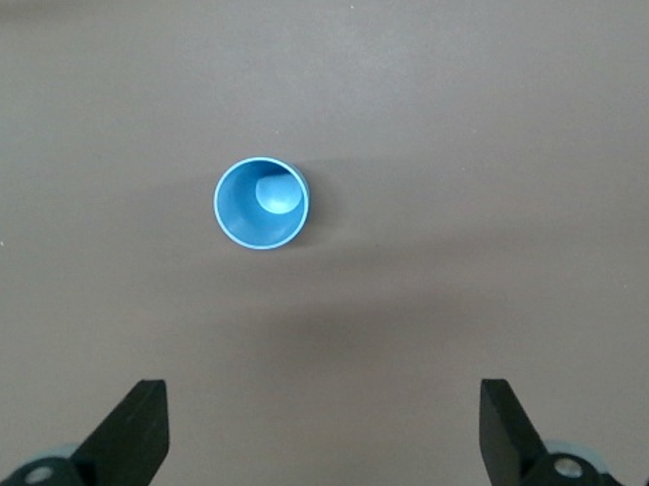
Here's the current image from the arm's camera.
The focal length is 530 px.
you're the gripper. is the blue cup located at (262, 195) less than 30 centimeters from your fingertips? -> Nope.
